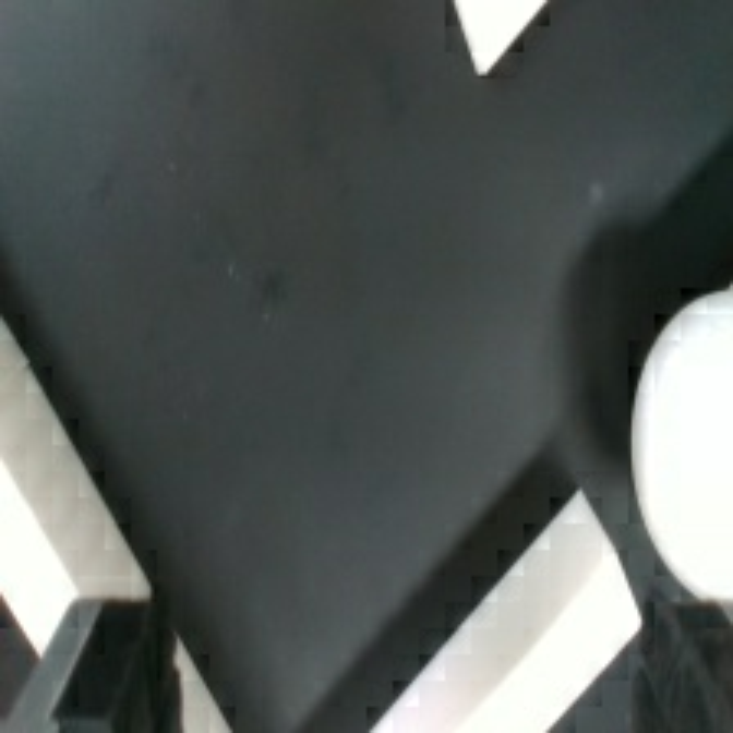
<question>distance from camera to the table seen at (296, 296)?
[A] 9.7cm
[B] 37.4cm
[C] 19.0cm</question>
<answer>[C]</answer>
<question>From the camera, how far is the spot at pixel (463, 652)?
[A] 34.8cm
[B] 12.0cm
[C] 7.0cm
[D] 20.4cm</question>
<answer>[D]</answer>
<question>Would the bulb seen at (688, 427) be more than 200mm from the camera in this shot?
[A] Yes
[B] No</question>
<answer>[B]</answer>
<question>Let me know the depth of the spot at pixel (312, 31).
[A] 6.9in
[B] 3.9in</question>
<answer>[A]</answer>
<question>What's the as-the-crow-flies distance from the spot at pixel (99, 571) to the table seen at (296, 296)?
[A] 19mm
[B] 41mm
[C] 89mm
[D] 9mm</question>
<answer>[C]</answer>
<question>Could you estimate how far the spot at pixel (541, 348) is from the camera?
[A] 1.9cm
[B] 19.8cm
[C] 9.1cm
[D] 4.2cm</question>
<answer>[B]</answer>
